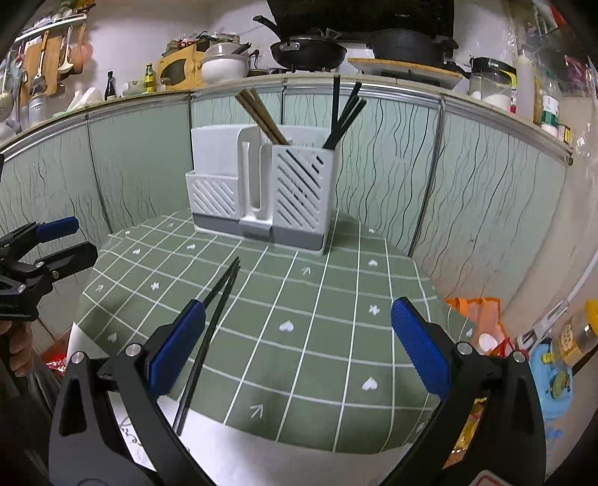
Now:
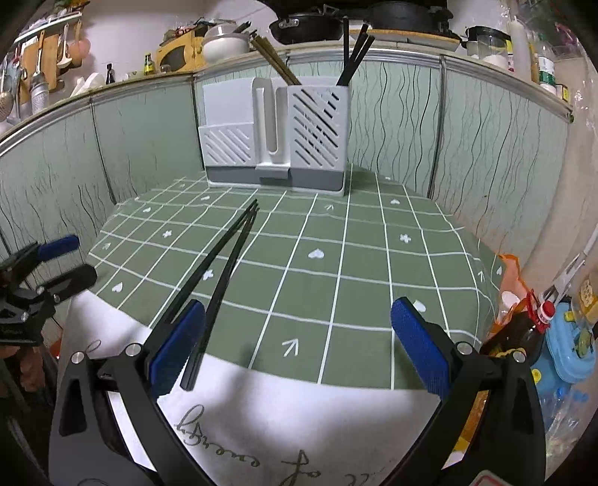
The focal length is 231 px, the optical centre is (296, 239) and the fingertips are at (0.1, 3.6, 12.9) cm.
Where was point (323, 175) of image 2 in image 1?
[303, 235]
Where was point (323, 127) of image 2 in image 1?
[306, 190]
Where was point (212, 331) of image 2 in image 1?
[195, 390]
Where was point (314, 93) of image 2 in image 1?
[299, 155]
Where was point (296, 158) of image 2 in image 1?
[279, 217]
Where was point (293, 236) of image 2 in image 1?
[268, 304]
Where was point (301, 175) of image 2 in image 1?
[282, 233]
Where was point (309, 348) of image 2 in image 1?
[271, 413]
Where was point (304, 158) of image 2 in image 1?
[286, 218]
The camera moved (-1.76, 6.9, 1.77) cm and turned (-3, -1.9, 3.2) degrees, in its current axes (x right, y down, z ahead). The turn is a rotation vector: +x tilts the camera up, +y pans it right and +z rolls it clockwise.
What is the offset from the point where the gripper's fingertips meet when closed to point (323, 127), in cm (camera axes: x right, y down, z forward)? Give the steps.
Same point in image 1: (306, 190)
Lens distortion: too large to triangulate
Depth by eye ≈ 28.4 cm
Right of the camera ≈ 3.7 cm
Down from the camera ≈ -15.1 cm
Offset = (right, down, depth) - fingertips = (3.7, -15.1, 28.4) - (0.1, 3.6, 12.9) = (3.6, -18.7, 15.5) cm
Would the fingertips close on that exact spot? no
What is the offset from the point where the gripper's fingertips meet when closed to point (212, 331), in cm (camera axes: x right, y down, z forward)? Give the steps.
Same point in image 1: (195, 390)
Lens distortion: too large to triangulate
Depth by eye ≈ 15.9 cm
Right of the camera ≈ -6.5 cm
Down from the camera ≈ 7.1 cm
Offset = (right, down, depth) - fingertips = (-6.5, 7.1, 15.9) - (0.1, 3.6, 12.9) = (-6.6, 3.5, 3.0) cm
Would the fingertips close on that exact spot? no
